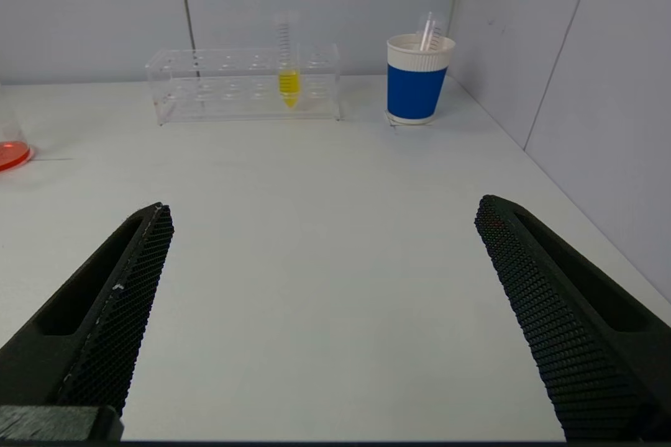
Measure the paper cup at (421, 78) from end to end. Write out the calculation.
True size ≈ 8.7 cm
Endpoints: (421, 51), (421, 123)
Size in the image = 123 - 51 = 72 px
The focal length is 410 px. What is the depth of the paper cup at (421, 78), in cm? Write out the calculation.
Depth = focal length · true size / size in the image = 410 · 8.7 / 72 = 49.5 cm
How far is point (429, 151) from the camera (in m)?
0.445
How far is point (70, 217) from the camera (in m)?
0.363
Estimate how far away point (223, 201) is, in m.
0.377
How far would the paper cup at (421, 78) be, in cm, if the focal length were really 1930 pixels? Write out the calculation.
Depth = focal length · true size / size in the image = 1930 · 8.7 / 72 = 233.2 cm
